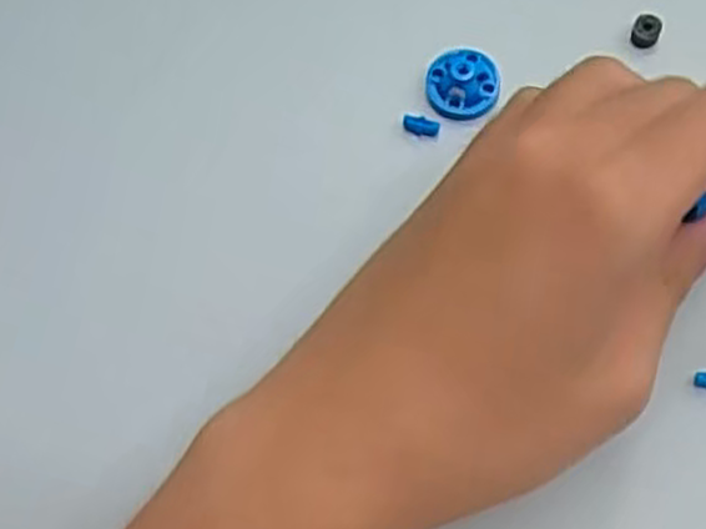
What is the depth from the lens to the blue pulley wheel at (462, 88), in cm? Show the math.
Edge pixels: (423, 84), (501, 84)
Physical span parallel to the image plane ≈ 2.6 cm
Apparent span = 501 − 423 = 78 px
Focal length ≈ 950 px
Distance from the camera = focal length × physical span / apparent span = 950 × 2.6 / 78 = 31.7 cm
